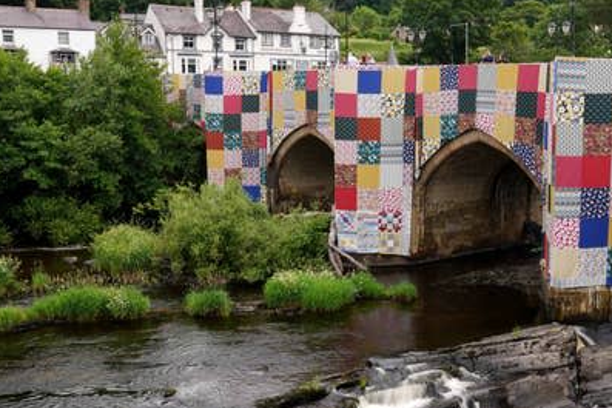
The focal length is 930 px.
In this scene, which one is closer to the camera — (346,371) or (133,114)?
(346,371)

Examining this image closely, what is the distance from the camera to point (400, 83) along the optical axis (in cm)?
2511

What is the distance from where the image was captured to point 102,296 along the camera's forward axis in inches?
814

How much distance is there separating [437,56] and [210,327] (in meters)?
43.7

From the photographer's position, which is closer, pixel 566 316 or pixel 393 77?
pixel 566 316

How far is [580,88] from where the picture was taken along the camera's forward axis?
19.1 metres

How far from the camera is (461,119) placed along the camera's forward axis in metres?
24.1

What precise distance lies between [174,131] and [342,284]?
14849 mm

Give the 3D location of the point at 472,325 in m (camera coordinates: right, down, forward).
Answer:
(3.63, 2.65, 20.10)

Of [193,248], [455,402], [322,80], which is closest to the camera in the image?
[455,402]

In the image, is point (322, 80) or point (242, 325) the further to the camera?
point (322, 80)

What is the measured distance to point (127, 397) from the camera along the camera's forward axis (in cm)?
1536

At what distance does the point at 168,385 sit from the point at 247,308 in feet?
17.9

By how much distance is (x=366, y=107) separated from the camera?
83.7ft

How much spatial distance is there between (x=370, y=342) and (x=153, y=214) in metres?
15.6

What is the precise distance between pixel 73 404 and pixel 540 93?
1317cm

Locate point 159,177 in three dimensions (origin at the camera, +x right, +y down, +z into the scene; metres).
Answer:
(-5.21, -0.93, 33.44)

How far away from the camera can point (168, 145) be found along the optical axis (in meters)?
34.3

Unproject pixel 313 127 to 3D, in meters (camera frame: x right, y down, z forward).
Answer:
(0.25, -2.41, 29.26)

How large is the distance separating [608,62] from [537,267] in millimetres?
9031

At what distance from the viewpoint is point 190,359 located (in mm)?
17565

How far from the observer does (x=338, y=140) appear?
25.9 meters

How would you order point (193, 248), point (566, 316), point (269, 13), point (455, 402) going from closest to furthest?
point (455, 402) → point (566, 316) → point (193, 248) → point (269, 13)
